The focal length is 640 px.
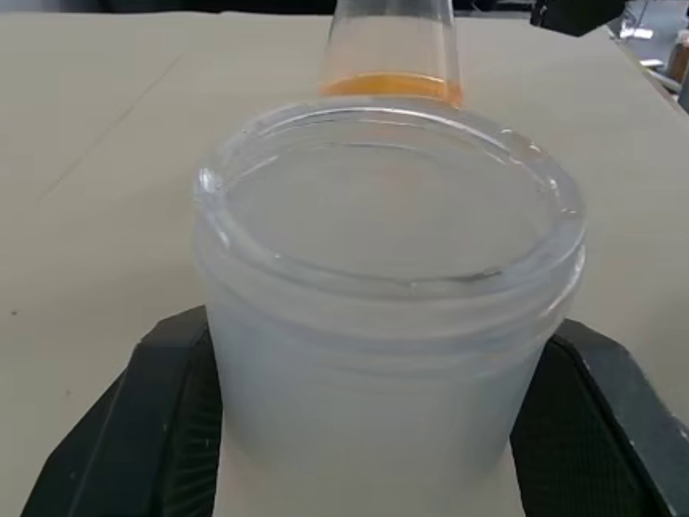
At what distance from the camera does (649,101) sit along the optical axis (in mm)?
472

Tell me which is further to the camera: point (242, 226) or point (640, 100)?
point (640, 100)

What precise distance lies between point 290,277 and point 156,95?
17.59 inches

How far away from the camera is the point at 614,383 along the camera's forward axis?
0.070 meters

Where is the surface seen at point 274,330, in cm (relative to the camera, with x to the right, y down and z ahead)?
(-0.8, 0.8, 6.9)

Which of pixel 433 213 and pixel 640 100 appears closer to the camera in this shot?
pixel 433 213

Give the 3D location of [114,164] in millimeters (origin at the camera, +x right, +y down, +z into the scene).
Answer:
(-137, -56, 372)

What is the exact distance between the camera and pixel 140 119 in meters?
0.431

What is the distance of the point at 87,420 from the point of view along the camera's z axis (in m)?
0.065

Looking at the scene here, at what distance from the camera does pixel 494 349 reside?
70 mm

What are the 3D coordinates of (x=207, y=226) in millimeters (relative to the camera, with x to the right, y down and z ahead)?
(-16, -4, 73)

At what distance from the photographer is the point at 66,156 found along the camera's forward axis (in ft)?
1.253

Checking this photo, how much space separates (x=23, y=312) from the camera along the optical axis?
254 mm

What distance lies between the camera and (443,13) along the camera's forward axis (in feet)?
0.887

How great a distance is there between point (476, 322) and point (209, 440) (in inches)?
1.39

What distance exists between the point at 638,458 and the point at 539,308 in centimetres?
1.8

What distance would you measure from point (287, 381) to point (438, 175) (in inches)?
1.41

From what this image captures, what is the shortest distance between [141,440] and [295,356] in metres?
0.018

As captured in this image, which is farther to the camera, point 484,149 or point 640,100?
point 640,100

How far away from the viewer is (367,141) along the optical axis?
93 millimetres

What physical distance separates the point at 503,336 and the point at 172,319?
1.71 inches

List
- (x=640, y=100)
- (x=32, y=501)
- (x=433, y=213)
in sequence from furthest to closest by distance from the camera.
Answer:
(x=640, y=100), (x=433, y=213), (x=32, y=501)

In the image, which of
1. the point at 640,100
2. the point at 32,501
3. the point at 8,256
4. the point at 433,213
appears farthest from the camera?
the point at 640,100
